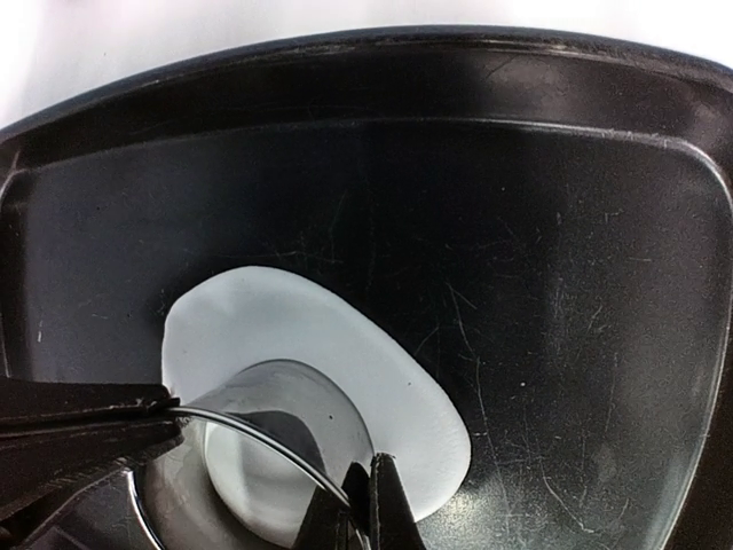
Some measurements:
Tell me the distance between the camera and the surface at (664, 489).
Around 8.5 centimetres.
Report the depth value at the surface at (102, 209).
Maybe 12.7 centimetres.
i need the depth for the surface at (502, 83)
About 8.3 centimetres.
